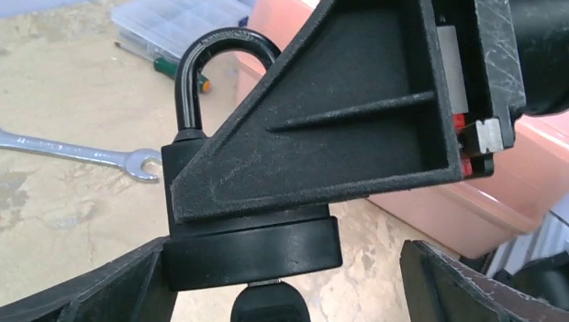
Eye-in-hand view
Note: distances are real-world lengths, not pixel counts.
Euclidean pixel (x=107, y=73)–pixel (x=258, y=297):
54 cm
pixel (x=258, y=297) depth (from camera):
13 cm
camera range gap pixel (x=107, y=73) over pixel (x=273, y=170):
46 cm
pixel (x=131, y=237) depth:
42 cm
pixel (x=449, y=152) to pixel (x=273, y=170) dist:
5 cm
